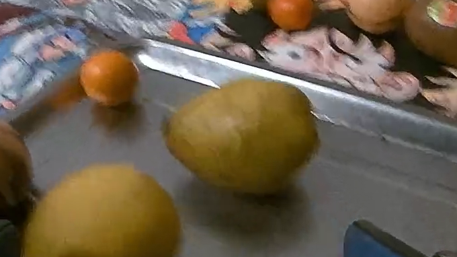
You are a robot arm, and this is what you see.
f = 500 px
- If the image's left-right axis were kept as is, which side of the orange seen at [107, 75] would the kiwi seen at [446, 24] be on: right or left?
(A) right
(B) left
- A
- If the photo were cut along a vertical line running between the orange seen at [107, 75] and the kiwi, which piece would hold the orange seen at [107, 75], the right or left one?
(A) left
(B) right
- A
